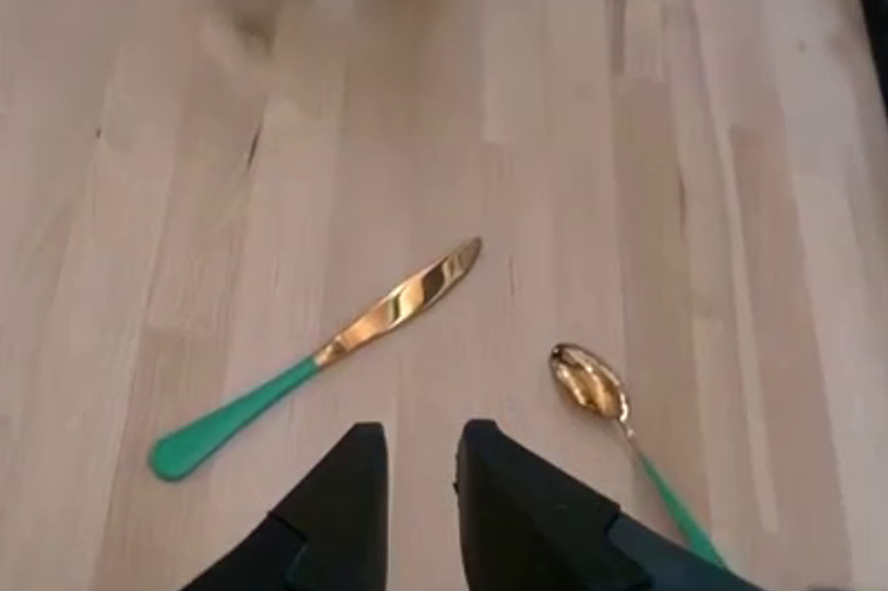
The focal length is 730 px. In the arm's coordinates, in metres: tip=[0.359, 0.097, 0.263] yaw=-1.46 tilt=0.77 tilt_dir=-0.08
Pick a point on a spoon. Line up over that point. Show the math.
Spoon: at (587, 378)
Where the gripper would land: (278, 588)
Offset right in the image ≈ 0.174 m
Offset up in the image ≈ 0.118 m
Image right, in the arm's axes = (cos(yaw), sin(yaw)) = (cos(-1.46), sin(-1.46)) = (0.111, -0.994)
Image up, in the arm's axes = (-sin(yaw), cos(yaw)) = (0.994, 0.111)
Move = offset right × image right + offset up × image up = 0.174 × (0.111, -0.994) + 0.118 × (0.994, 0.111) = (0.137, -0.160) m
New position = tip + move = (0.359, 0.097) + (0.137, -0.160) = (0.496, -0.063) m
Length of the move = √(0.137² + (-0.160)²) = 0.211 m
Lined up before moving (within 0.02 m)? 0.211 ≥ 0.02, so no
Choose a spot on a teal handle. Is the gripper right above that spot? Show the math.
Teal handle: at (181, 451)
Where the gripper would land: (278, 588)
Offset right in the image ≈ -0.051 m
Offset up in the image ≈ 0.064 m
Image right, in the arm's axes = (cos(yaw), sin(yaw)) = (cos(-1.46), sin(-1.46)) = (0.111, -0.994)
Image up, in the arm's axes = (-sin(yaw), cos(yaw)) = (0.994, 0.111)
Move = offset right × image right + offset up × image up = -0.051 × (0.111, -0.994) + 0.064 × (0.994, 0.111) = (0.058, 0.058) m
New position = tip + move = (0.359, 0.097) + (0.058, 0.058) = (0.417, 0.155) m
Length of the move = √(0.058² + 0.058²) = 0.082 m
Lined up (within 0.02 m)? 0.082 ≥ 0.02, so no
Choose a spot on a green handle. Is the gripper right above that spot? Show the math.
Green handle: at (688, 520)
Where the gripper would land: (278, 588)
Offset right in the image ≈ 0.229 m
Offset up in the image ≈ 0.039 m
Image right, in the arm's axes = (cos(yaw), sin(yaw)) = (cos(-1.46), sin(-1.46)) = (0.111, -0.994)
Image up, in the arm's axes = (-sin(yaw), cos(yaw)) = (0.994, 0.111)
Move = offset right × image right + offset up × image up = 0.229 × (0.111, -0.994) + 0.039 × (0.994, 0.111) = (0.064, -0.223) m
New position = tip + move = (0.359, 0.097) + (0.064, -0.223) = (0.423, -0.126) m
Length of the move = √(0.064² + (-0.223)²) = 0.232 m
Lined up (within 0.02 m)? 0.232 ≥ 0.02, so no
